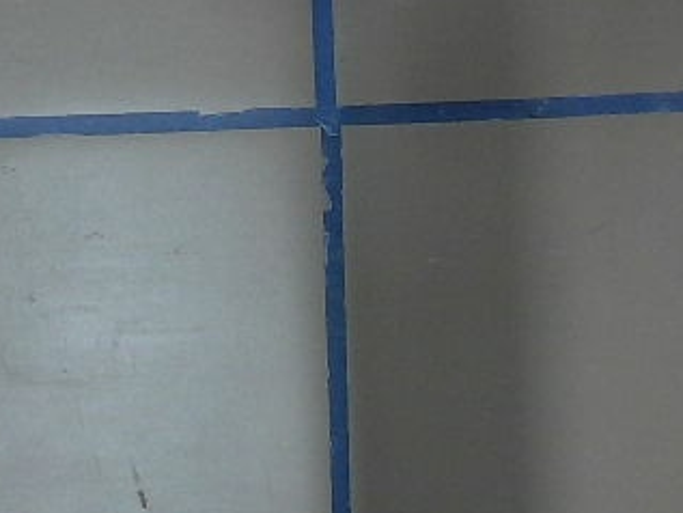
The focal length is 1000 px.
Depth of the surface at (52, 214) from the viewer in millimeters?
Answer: 488
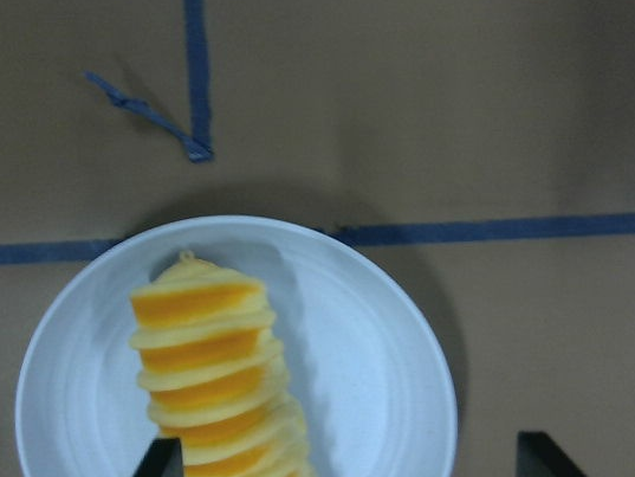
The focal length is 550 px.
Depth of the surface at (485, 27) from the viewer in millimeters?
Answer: 245
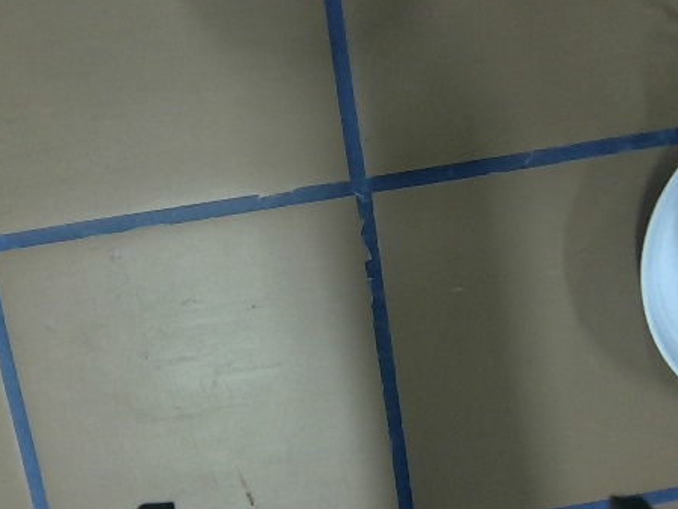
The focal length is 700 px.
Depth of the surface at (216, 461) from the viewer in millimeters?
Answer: 465
